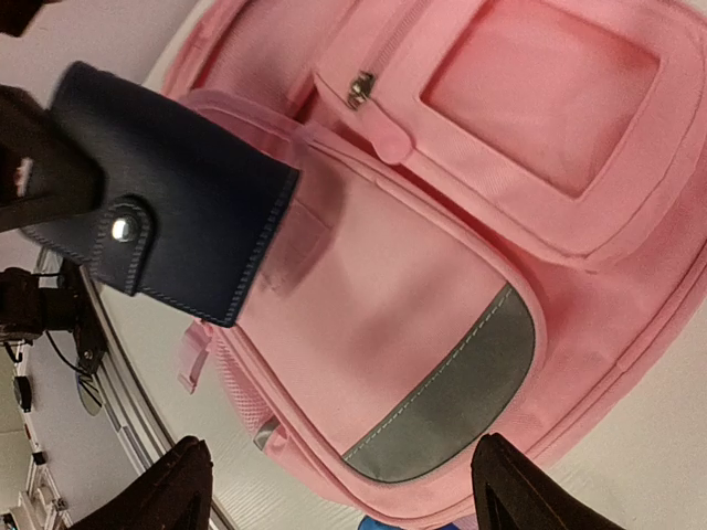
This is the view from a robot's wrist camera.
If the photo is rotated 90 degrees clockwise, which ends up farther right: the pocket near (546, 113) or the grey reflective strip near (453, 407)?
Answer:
the pocket
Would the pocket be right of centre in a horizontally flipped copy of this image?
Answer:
no
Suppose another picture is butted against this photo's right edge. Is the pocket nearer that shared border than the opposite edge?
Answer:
yes
